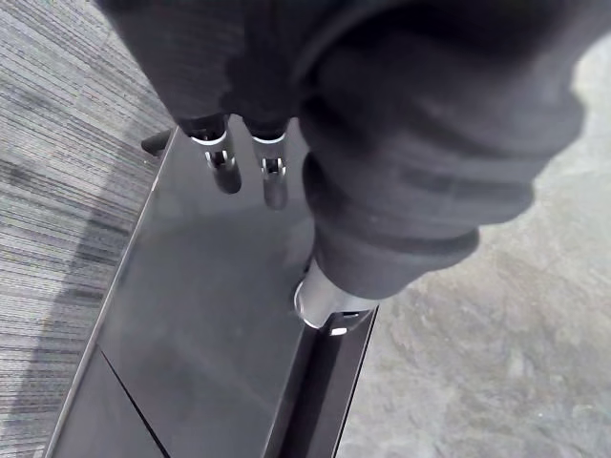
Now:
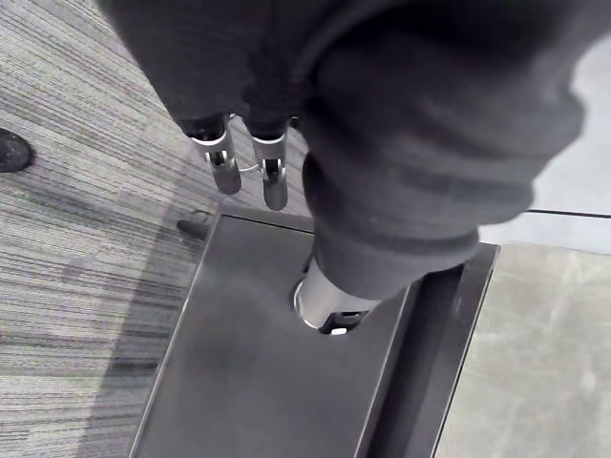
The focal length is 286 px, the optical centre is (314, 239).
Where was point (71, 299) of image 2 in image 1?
[19, 205]
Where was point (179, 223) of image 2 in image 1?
[143, 143]
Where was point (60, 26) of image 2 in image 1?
out of view
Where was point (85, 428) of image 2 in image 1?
[30, 361]
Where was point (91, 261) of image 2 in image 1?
[44, 166]
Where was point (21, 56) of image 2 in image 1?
out of view
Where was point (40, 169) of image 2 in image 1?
out of view
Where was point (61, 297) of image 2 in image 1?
[8, 201]
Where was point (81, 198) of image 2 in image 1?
[36, 94]
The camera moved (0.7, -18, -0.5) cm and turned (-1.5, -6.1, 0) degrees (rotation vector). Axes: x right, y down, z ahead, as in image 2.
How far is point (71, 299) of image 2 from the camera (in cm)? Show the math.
Match in image 1: (19, 205)
Lens distortion: small
Without the rotation = (19, 205) rotated by (1.5, 6.1, 0) degrees = (75, 201)
Parallax in y = 201 - 299 = -98 px
Pixels from centre = 201 - 239 = -38 px
Depth = (focal length * move down - pixels from centre * move ahead) / parallax = (286 * (-18) - (-38) * (-0.5)) / (-98) = (-5148 - 19) / (-98) = -5167 / (-98) = 52.7 cm
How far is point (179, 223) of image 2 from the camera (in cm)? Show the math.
Match in image 1: (143, 143)
Lens distortion: small
Without the rotation = (143, 143) rotated by (1.5, 6.1, 0) degrees = (181, 140)
Parallax in y = 140 - 223 = -83 px
Pixels from centre = 140 - 239 = -99 px
Depth = (focal length * move down - pixels from centre * move ahead) / parallax = (286 * (-18) - (-99) * (-0.5)) / (-83) = (-5148 - 49.5) / (-83) = -5197.5 / (-83) = 62.6 cm
